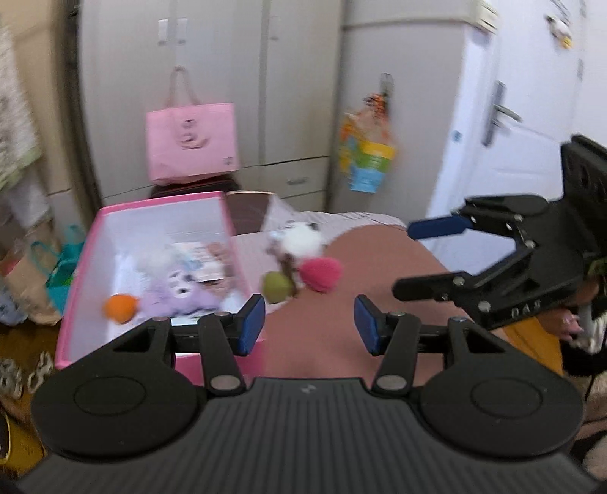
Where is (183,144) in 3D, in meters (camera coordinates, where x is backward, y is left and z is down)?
(-0.868, 0.419, -0.306)

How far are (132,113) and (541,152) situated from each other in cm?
164.4

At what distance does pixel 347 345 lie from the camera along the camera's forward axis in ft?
1.146

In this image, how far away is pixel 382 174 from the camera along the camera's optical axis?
0.941m

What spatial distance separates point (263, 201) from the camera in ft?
2.244

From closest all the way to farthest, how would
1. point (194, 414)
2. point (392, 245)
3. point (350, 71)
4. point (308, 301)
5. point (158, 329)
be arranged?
1. point (194, 414)
2. point (158, 329)
3. point (308, 301)
4. point (392, 245)
5. point (350, 71)

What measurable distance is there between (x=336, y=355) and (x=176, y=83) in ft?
3.226

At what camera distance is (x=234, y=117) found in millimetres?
1014

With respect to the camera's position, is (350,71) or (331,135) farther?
(331,135)

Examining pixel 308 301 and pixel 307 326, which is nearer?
pixel 307 326

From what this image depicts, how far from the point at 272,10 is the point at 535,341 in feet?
6.367

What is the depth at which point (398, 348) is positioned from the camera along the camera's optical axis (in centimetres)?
7.5

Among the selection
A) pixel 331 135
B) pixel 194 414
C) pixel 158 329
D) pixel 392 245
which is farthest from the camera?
pixel 331 135

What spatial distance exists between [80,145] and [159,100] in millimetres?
368

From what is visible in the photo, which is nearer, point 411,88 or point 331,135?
point 411,88

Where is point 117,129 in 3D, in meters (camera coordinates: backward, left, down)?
(-0.804, 0.680, -0.378)

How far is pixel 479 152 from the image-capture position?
29.98 inches

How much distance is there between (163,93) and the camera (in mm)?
825

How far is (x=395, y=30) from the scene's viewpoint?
763 millimetres

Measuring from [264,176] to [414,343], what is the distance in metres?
1.209

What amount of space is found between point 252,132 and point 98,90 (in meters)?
0.650

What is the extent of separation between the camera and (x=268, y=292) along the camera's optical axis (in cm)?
38.4

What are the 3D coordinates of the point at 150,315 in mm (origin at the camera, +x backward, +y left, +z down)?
(-321, 205, 106)
